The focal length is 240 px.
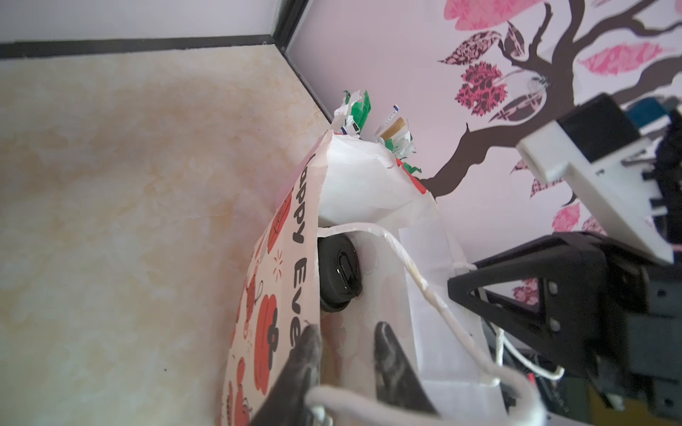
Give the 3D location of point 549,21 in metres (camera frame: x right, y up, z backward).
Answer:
(0.306, 0.253, -0.355)

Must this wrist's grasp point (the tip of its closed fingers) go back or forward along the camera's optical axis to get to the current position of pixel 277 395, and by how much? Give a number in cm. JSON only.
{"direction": "back", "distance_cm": 3.3}

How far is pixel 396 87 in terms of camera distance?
0.520 metres

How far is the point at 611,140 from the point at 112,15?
1.923 feet

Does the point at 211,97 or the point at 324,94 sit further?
the point at 324,94

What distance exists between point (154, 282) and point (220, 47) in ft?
1.408

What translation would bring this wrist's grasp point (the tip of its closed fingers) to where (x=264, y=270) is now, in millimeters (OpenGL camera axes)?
(-61, 2, -89)

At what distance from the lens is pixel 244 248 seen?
13.85 inches

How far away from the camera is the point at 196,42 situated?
0.452 metres

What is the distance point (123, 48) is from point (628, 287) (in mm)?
600

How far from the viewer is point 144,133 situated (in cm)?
33.0

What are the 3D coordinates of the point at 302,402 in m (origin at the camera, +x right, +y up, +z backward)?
(-0.011, -0.049, -0.062)

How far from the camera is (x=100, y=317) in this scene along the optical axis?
9.62 inches

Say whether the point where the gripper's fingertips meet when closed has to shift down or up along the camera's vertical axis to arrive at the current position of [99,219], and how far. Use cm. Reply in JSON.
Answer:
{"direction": "up", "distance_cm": 3.2}

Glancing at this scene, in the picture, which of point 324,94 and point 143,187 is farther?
point 324,94

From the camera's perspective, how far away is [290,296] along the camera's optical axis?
131 mm

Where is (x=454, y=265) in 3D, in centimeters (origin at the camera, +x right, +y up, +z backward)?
(9.0, -4.8, -19.7)

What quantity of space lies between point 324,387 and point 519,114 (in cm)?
51.4

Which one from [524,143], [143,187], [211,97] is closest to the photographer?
[524,143]

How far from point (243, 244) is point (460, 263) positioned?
29.2 cm

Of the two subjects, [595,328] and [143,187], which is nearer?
[595,328]

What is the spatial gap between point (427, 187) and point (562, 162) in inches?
17.74

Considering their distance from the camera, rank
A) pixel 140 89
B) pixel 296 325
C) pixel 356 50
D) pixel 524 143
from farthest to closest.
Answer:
pixel 356 50 > pixel 140 89 > pixel 524 143 > pixel 296 325

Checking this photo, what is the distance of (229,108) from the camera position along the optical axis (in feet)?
1.393

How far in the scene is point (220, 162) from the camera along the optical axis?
378 mm

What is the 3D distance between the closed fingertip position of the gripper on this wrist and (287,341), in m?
0.043

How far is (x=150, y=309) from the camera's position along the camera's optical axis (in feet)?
0.883
